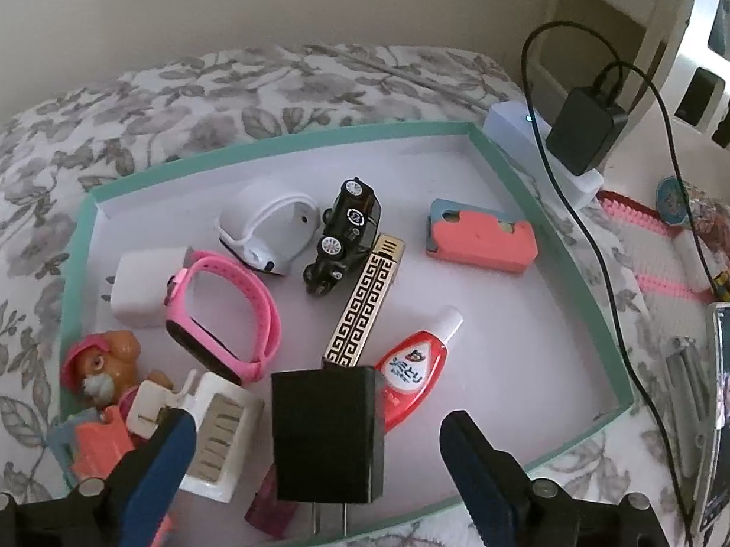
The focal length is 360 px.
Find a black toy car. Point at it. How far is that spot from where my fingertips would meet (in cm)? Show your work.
Where the fingertips would meet: pixel (317, 414), depth ≈ 12.9 cm
Black toy car: pixel (345, 243), depth ≈ 18.1 cm
Forward = object depth - fingertip depth = 18.1 - 12.9 = 5.2 cm
Right of the fingertips ≈ 1.5 cm
Down from the fingertips ≈ -7.2 cm
Straight-line distance = sqrt(forward^2 + right^2 + down^2) = sqrt(5.2^2 + 1.5^2 + (-7.2)^2) = 9.0 cm
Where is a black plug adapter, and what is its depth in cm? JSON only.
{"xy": [589, 125], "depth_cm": 18.0}
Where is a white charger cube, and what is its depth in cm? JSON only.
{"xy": [142, 277], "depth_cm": 17.9}
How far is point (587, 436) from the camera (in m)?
0.14
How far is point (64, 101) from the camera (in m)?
0.35
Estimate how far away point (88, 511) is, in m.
0.06
